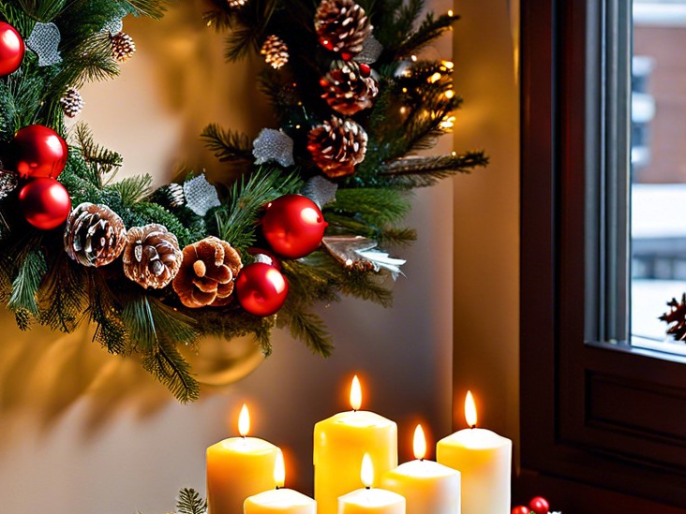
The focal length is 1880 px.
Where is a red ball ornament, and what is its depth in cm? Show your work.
Pixel: (293, 226)
Edges: (273, 199), (311, 250)
Size in the image = √((311 - 273)² + (250 - 199)²) = 64 px
Physical size ≈ 6.3 cm
Distance from the camera = focal length · physical size / size in the image = 1880 · 6.3 / 64 = 185.1 cm
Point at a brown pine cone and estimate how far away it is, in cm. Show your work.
Pixel: (207, 273)
Edges: (187, 308), (225, 242)
Size in the image = √((225 - 187)² + (308 - 242)²) = 76 px
Physical size ≈ 7.3 cm
Distance from the camera = focal length · physical size / size in the image = 1880 · 7.3 / 76 = 180.6 cm
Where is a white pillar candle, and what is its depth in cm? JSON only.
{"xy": [232, 490], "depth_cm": 166.9}
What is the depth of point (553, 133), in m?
2.016
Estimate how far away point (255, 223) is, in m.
1.888
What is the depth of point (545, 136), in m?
2.023
